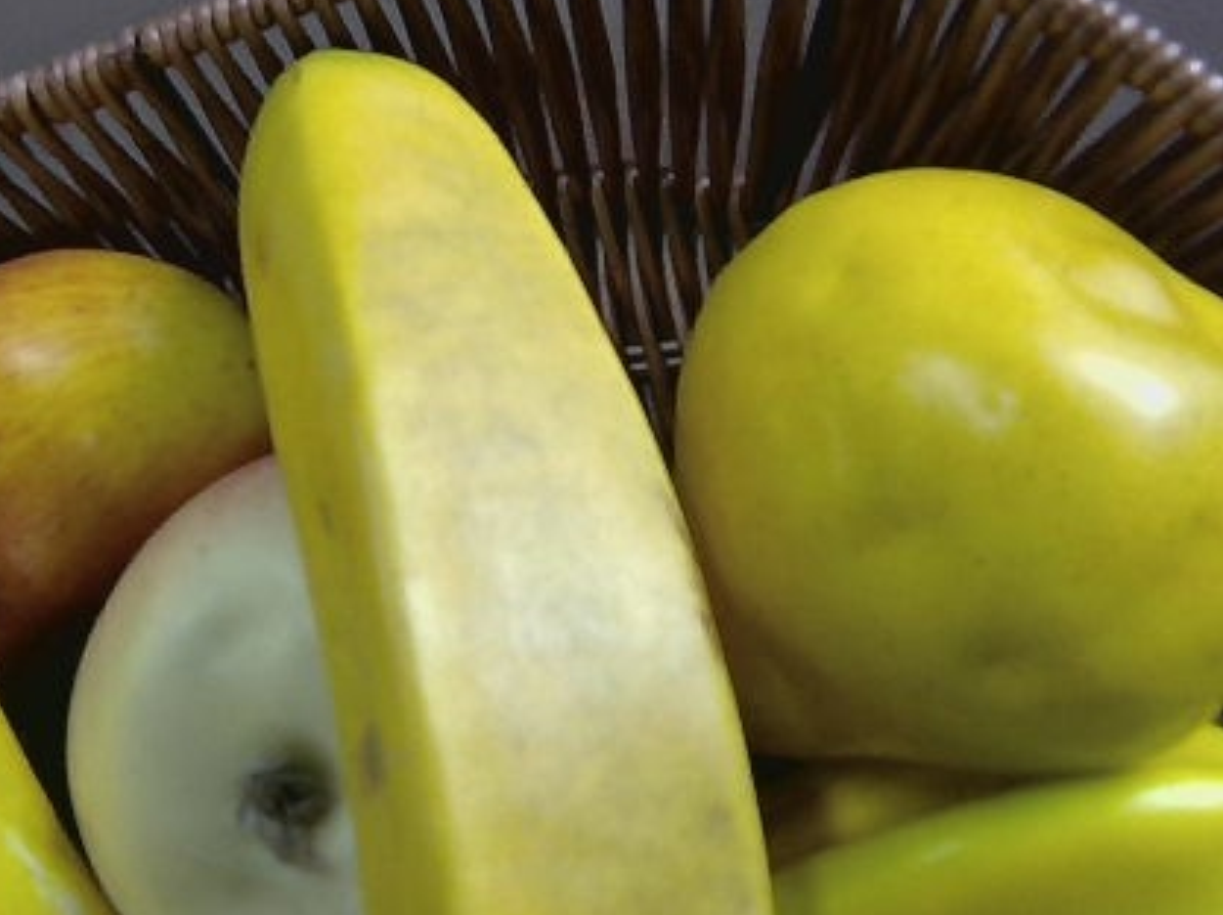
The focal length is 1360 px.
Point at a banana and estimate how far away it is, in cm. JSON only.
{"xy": [549, 784], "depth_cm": 12.7}
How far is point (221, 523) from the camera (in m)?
0.18
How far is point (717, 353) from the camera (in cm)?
16.6
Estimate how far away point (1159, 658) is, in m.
0.14
